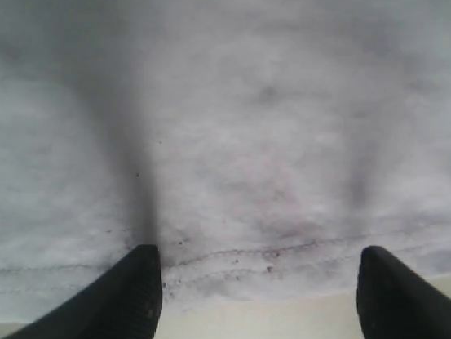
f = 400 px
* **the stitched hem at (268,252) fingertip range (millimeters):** 22
